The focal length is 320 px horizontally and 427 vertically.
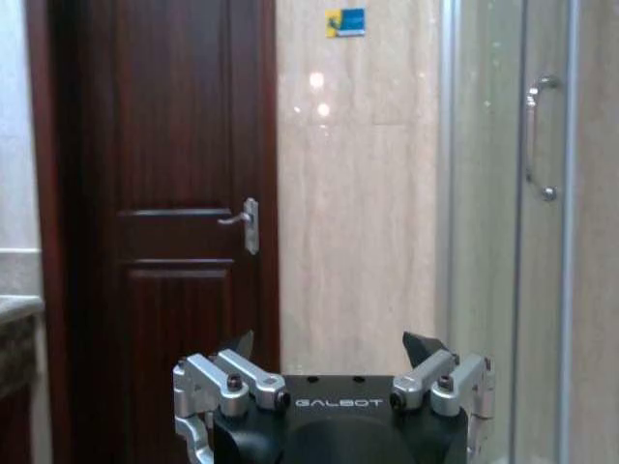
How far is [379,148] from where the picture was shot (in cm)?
100.4

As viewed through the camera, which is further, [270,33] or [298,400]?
[270,33]

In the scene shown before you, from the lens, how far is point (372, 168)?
3.309 feet

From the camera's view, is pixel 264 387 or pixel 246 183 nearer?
pixel 264 387

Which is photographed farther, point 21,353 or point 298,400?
point 21,353

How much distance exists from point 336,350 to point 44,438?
1.072m

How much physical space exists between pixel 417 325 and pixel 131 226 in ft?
3.465

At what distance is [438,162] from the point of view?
98.8 cm

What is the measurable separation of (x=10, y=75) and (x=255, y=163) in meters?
0.900

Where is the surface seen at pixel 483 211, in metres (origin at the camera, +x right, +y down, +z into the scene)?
(0.524, -0.061, 0.977)

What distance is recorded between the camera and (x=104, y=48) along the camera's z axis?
1.133 metres

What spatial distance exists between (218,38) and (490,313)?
3.774ft

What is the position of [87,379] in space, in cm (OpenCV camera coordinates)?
(-85.4, 40.1, 117.4)

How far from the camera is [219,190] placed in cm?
114.3

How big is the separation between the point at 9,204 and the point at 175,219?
23.50 inches

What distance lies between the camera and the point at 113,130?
115.0 cm

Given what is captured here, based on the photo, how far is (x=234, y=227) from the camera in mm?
1147

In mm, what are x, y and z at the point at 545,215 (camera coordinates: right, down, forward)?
(410, -30, 558)

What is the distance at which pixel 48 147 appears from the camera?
1044mm

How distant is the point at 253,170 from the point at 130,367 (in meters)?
0.747

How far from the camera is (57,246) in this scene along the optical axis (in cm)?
106.3
